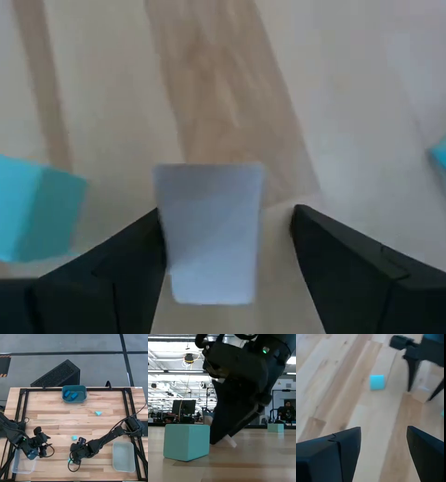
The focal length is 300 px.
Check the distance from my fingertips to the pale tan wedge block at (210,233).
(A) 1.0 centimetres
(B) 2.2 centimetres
(B)
